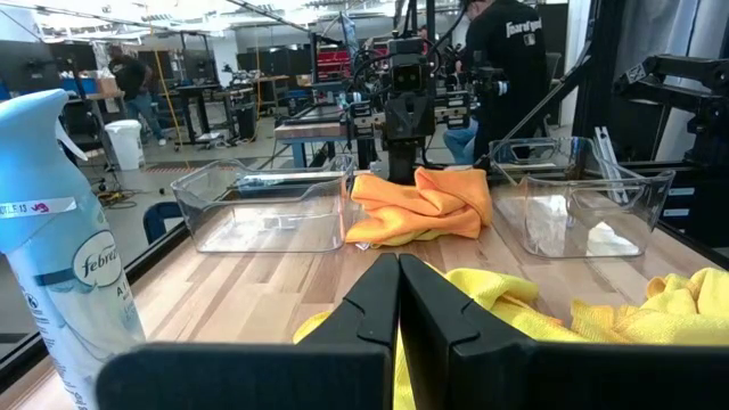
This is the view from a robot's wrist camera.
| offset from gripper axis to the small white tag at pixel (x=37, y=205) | 21.7 centimetres left; 2.1 centimetres down. |
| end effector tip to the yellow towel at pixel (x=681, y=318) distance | 28.2 centimetres. |
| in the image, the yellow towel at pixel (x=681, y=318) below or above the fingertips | Below. |
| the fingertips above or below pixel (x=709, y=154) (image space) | Below. |
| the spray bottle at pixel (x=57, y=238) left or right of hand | Left. |
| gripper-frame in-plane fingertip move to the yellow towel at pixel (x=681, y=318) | 22.2 centimetres right; 11.3 centimetres down. |
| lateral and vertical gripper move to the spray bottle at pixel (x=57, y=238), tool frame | 21.2 centimetres left; 4.4 centimetres down. |
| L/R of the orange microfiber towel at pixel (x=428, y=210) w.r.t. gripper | Right. |
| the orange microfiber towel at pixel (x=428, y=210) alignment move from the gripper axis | 7.6 centimetres right; 12.6 centimetres down. |
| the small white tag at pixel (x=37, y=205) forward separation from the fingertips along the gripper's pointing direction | 11.8 centimetres. |
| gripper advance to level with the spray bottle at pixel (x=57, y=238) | 11.9 centimetres. |
